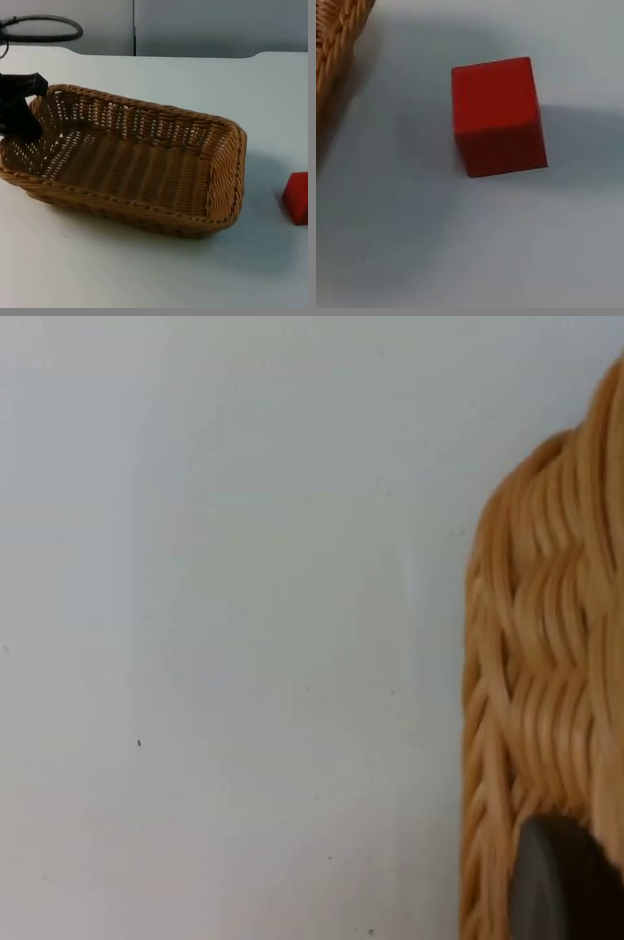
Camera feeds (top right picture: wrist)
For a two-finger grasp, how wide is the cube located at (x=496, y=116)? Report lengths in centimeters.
4.9
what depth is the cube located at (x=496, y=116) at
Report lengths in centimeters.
42.3
